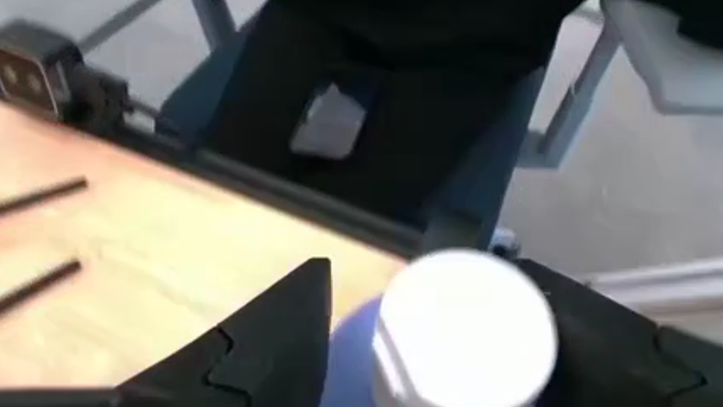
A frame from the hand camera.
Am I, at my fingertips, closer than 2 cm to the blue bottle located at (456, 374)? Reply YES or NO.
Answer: NO
